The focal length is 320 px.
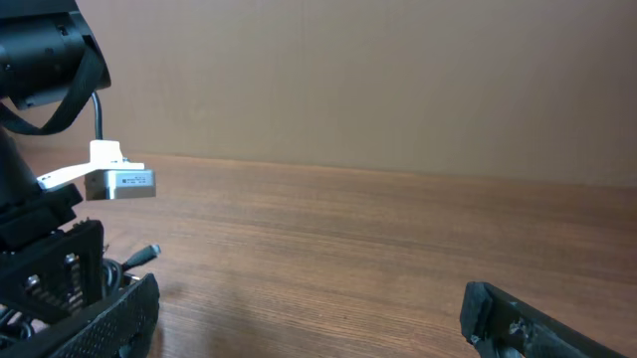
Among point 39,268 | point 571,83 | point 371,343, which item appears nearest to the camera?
point 39,268

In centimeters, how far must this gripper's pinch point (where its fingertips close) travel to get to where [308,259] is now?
30.9

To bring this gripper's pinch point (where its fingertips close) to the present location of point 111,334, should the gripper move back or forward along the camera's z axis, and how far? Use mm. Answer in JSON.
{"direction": "back", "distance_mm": 20}

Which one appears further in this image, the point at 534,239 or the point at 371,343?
the point at 534,239

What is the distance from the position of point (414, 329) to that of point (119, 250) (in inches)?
14.94

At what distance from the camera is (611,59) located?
0.469 m

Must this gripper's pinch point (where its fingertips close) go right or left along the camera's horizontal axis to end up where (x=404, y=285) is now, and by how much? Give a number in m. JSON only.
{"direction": "right", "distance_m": 0.098}

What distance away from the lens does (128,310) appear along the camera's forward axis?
80 millimetres

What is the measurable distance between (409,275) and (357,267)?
59 mm

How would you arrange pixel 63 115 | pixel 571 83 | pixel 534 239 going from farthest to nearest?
1. pixel 571 83
2. pixel 534 239
3. pixel 63 115

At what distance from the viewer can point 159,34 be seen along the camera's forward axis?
0.637 meters

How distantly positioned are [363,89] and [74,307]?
1.670 ft

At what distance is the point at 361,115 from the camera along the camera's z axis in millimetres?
602

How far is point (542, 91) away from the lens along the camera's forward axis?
20.04 inches

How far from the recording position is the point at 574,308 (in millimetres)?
313

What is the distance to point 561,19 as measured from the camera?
1.526 feet

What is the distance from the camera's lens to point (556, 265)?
0.369 m

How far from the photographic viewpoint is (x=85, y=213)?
0.523m

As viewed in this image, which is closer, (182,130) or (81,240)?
(81,240)

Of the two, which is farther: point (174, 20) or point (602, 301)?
point (174, 20)

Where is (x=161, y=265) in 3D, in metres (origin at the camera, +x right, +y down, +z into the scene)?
(-0.190, 0.108, 0.397)

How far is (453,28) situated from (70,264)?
22.11 inches

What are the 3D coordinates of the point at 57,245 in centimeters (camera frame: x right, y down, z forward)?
(-15.3, 4.0, 19.0)

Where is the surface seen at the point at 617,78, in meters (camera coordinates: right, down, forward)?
(0.451, -0.149, 0.477)

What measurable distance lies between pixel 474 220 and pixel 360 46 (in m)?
0.336

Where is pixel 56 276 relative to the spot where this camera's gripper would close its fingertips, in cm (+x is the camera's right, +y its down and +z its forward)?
(-15.6, 2.5, 9.8)

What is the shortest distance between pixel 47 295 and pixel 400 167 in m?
0.550
